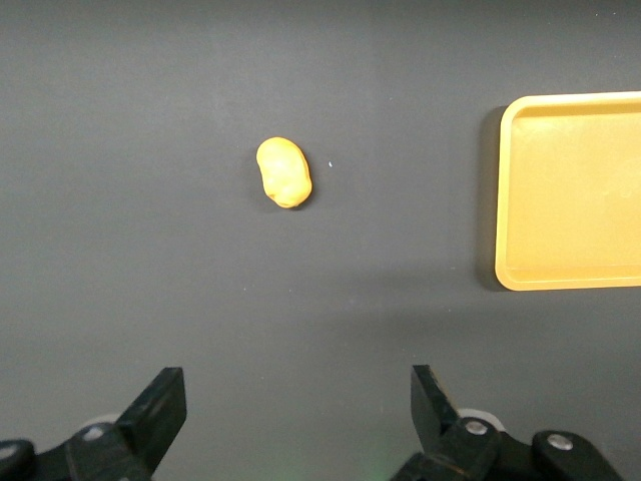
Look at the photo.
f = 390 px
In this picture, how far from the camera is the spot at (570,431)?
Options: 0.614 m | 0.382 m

0.614 m

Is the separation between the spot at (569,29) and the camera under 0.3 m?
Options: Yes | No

No

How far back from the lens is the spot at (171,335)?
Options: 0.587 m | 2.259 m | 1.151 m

0.587 m

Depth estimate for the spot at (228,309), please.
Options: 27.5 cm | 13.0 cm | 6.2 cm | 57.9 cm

57.9 cm

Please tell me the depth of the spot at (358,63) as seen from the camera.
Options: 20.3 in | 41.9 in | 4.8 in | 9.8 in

20.3 in

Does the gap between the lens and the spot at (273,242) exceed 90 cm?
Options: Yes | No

No

